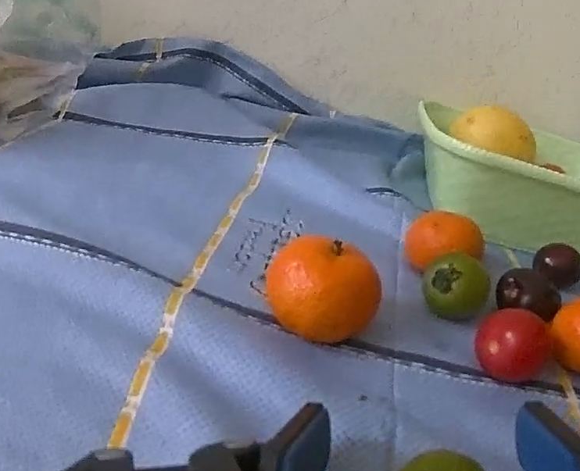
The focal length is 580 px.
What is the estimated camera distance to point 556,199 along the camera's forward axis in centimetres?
29.2

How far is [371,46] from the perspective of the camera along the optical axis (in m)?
0.42

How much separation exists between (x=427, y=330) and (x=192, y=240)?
109 mm

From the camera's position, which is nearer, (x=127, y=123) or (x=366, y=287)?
(x=366, y=287)

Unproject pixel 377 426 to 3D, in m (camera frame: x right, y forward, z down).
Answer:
(0.026, 0.175, 0.060)

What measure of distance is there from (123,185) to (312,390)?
162 mm

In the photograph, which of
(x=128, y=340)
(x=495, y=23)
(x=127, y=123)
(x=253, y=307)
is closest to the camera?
(x=128, y=340)

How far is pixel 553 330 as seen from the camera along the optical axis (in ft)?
0.71

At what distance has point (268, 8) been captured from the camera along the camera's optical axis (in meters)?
0.42

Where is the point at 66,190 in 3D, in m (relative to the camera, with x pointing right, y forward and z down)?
(-0.113, 0.276, -0.023)

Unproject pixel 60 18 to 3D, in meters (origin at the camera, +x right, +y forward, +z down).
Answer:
(-0.168, 0.369, -0.151)

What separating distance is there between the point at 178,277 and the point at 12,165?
13.8 cm

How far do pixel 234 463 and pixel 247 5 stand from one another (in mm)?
382

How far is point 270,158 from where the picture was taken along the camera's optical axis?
34.5 cm

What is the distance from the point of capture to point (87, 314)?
0.20m

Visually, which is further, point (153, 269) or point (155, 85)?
point (155, 85)

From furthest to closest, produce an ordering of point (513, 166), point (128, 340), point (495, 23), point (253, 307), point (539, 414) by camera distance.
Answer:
point (495, 23)
point (513, 166)
point (253, 307)
point (128, 340)
point (539, 414)

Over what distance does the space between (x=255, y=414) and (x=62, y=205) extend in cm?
14.9

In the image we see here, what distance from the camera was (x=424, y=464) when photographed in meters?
0.14

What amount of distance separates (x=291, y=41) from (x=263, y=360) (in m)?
0.30

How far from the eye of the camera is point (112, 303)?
20.4 cm

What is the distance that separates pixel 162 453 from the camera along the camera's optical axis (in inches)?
6.00

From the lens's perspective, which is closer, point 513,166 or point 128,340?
point 128,340
